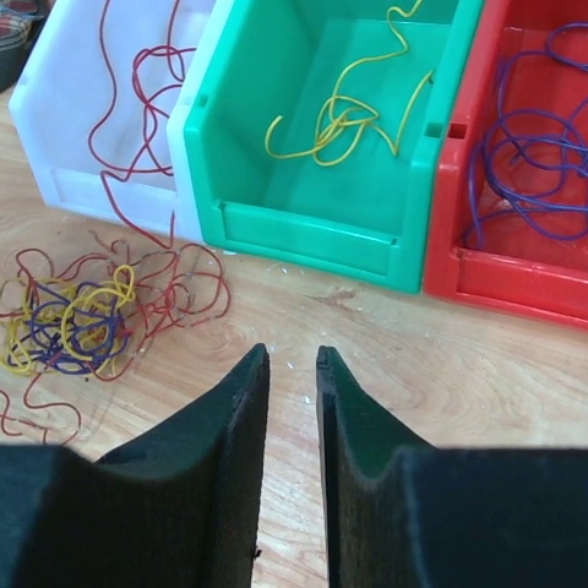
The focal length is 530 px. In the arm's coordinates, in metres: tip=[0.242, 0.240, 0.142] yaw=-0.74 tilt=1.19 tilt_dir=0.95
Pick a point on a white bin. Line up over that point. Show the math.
White bin: pixel (59, 103)
Going straight down, the gripper lands at: (380, 403)
Gap right in the picture ≈ -0.173 m
Gap up in the picture ≈ 0.174 m
Picture right, in the arm's axes = (cos(yaw), sin(yaw)) = (cos(-0.74), sin(-0.74)) = (0.738, -0.674)
Picture up, in the arm's axes = (-sin(yaw), cos(yaw)) = (0.674, 0.738)
Move = gap right × picture right + gap up × picture up = -0.173 × (0.738, -0.674) + 0.174 × (0.674, 0.738) = (-0.010, 0.245) m
Goal = tip + move = (0.242, 0.240) + (-0.010, 0.245) = (0.232, 0.485) m
Length of the move = √((-0.010)² + 0.245²) = 0.245 m
Lined up before the move (within 0.02 m)? 0.245 ≥ 0.02, so no
